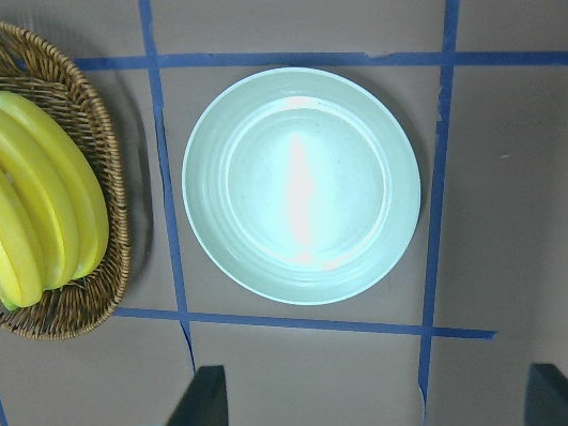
Measured sideways from the fingers, the position of the plate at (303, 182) is five centimetres left.
The axial distance from the jaws to the plate is twenty-eight centimetres.
